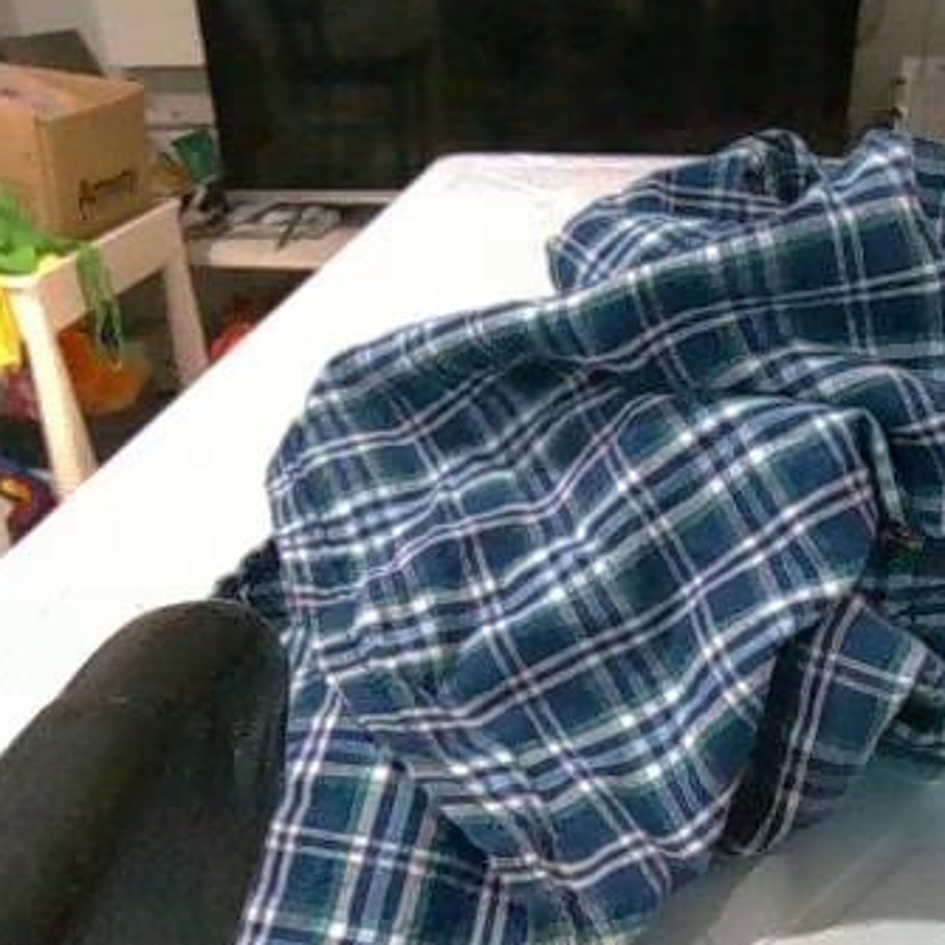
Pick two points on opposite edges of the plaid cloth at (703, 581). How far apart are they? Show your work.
Actual span ≈ 11.2 cm
Endpoints: (555, 297), (823, 810)
Apparent span = √((823 - 555)² + (810 - 297)²) = 579 px
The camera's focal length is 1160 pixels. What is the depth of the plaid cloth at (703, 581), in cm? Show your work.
Distance = focal length × actual span / apparent span = 1160 × 11.2 / 579 = 22.4 cm
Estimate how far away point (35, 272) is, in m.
1.62
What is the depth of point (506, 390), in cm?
25.8
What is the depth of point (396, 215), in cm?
67.9
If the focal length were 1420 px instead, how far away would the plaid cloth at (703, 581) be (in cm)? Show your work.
Distance = focal length × actual span / apparent span = 1420 × 11.2 / 579 = 27.5 cm
